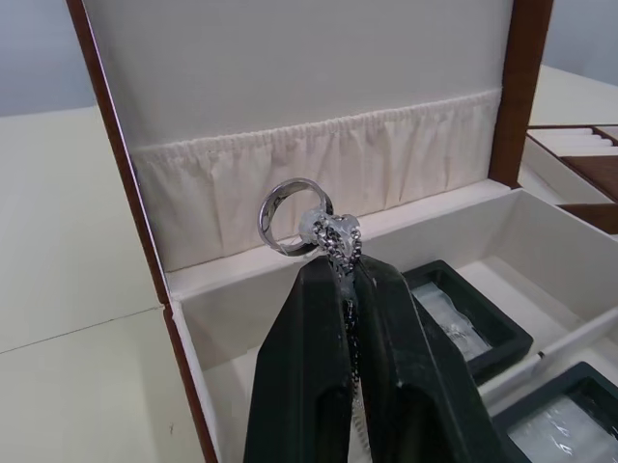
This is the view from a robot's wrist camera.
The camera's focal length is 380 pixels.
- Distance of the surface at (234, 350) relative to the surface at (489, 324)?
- About 13.3 cm
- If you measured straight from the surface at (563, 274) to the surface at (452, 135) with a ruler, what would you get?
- About 10.4 cm
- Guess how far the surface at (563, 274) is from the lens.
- About 22.0 cm
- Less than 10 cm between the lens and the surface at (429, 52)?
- No
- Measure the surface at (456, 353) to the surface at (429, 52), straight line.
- About 18.3 cm
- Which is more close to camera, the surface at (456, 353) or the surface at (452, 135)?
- The surface at (456, 353)
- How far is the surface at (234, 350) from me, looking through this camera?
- About 18.8 cm
